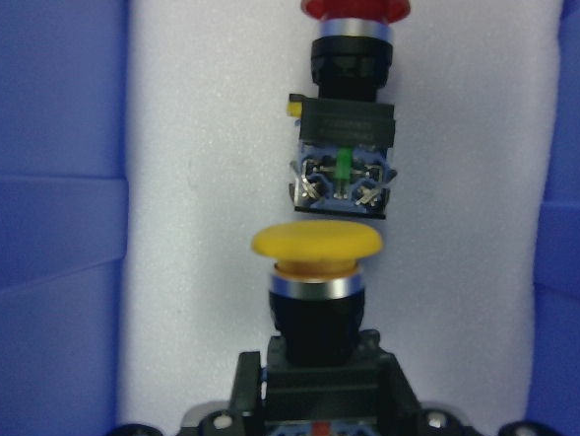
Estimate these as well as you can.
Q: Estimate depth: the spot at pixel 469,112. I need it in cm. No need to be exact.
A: 18 cm
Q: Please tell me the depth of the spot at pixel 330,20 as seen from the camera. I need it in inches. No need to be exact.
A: 6 in
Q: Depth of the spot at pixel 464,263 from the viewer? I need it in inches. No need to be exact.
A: 7 in
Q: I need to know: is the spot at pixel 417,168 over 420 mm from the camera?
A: no
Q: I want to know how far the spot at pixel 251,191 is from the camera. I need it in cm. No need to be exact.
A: 19 cm
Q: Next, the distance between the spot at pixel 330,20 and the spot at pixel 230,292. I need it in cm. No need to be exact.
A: 11 cm
